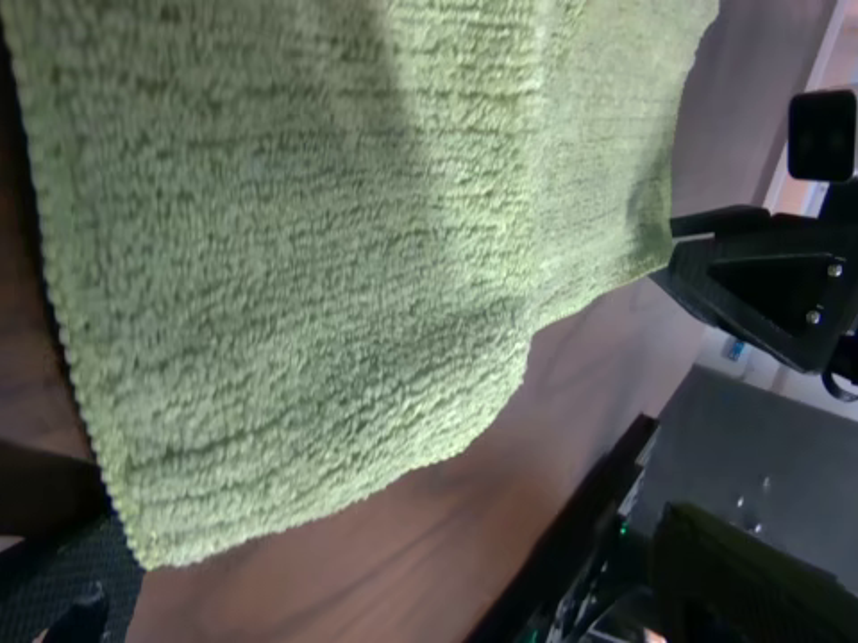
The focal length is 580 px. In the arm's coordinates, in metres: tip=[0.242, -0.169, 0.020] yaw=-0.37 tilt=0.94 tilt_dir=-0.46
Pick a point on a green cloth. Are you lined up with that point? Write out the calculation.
Green cloth: pixel (353, 177)
Where the gripper would land, going straight down: (299, 476)
Error right in the image ≈ 0.028 m
Error up in the image ≈ 0.047 m
Image right, in the arm's axes = (cos(yaw), sin(yaw)) = (cos(-0.37), sin(-0.37)) = (0.932, -0.362)
Image up, in the arm's axes = (-sin(yaw), cos(yaw)) = (0.362, 0.932)
Move = error right × image right + error up × image up = 0.028 × (0.932, -0.362) + 0.047 × (0.362, 0.932) = (0.043, 0.034) m
New position = tip + move = (0.242, -0.169) + (0.043, 0.034) = (0.285, -0.135) m
Length of the move = √(0.043² + 0.034²) = 0.055 m
Lined up (within 0.02 m)? 0.055 ≥ 0.02, so no
